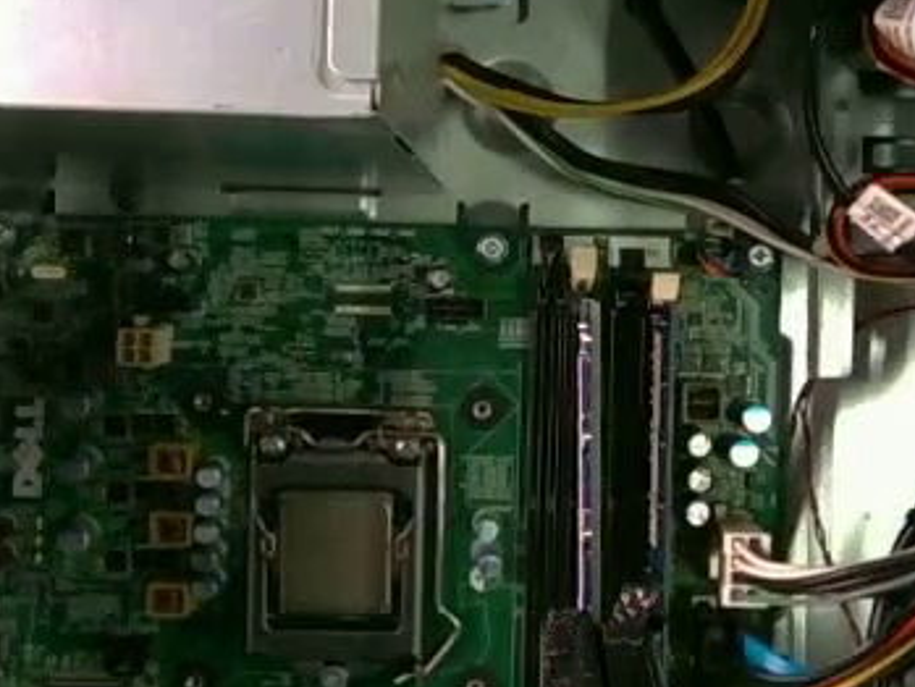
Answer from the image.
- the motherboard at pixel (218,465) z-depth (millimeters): 275
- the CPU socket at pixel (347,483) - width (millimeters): 49
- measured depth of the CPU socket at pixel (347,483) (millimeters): 274
